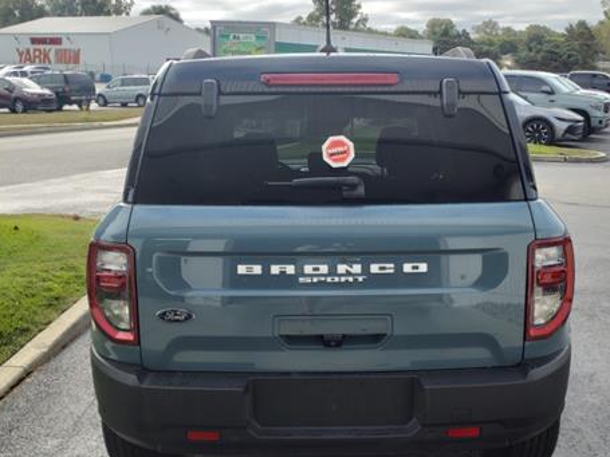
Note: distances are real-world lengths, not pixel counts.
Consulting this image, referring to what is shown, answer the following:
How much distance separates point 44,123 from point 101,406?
23749 millimetres

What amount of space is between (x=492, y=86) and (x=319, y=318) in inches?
45.3

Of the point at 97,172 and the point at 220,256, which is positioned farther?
the point at 97,172

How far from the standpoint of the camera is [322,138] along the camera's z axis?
2.83 metres

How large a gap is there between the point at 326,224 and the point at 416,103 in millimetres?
643

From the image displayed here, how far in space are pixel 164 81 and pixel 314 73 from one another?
60 centimetres

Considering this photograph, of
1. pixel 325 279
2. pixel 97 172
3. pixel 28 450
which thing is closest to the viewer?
pixel 325 279

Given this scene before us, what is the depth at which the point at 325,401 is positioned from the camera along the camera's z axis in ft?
8.60

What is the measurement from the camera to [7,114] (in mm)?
30610

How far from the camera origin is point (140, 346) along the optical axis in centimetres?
268

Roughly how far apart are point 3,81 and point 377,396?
33491 mm

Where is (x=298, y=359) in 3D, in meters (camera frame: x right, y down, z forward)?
(-0.02, 0.48, 2.61)

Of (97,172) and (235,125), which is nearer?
(235,125)

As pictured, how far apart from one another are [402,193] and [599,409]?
2267 mm

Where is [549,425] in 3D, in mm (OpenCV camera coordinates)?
(955, 771, 2780)

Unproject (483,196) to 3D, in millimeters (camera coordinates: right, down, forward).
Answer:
(662, -120, 2677)

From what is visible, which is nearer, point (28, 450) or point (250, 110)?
point (250, 110)

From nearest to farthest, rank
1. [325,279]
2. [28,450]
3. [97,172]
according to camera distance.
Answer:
[325,279], [28,450], [97,172]

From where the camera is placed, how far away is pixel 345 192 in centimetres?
267

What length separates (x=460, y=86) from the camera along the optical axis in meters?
2.83

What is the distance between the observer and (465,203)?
2645 millimetres

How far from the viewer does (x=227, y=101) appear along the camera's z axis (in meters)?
2.84

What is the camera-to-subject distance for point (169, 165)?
108 inches
